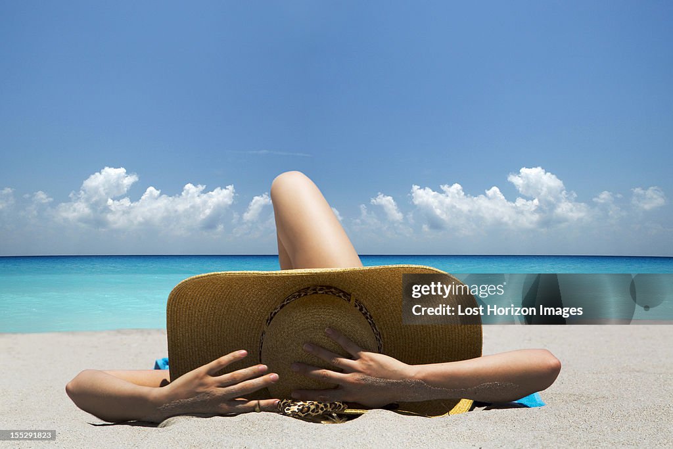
Q1. Looking at this photo, what's the depth of the woman lying on sand?
A1. 90.4 centimeters

Q2. depth of the blue beach towel
A2. 117.7 centimeters

Q3. Please tell me the depth of the straw sun hat as seen from the camera.
A3. 91.8 centimeters

Q4. Depth of the point at 331,384 from the viewer?
A4. 92.6 centimeters

